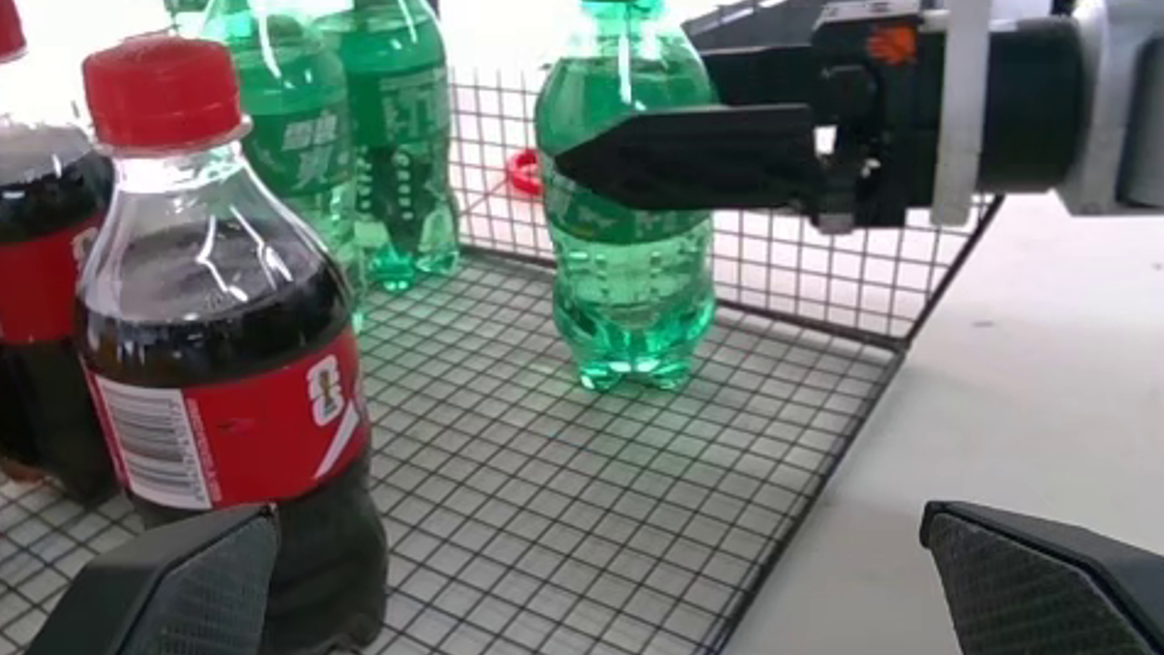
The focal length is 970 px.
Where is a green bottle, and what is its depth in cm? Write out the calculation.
Position in the image: (287, 64)
Opposite edges: (248, 134), (346, 96)
Size in the image = √((346 − 248)² + (134 − 96)²) = 105 px
True size ≈ 3.9 cm
Distance from the camera = focal length × true size / size in the image = 970 × 3.9 / 105 = 36.0 cm
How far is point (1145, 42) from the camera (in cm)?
23.5
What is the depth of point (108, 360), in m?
0.201
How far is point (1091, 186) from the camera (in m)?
0.253
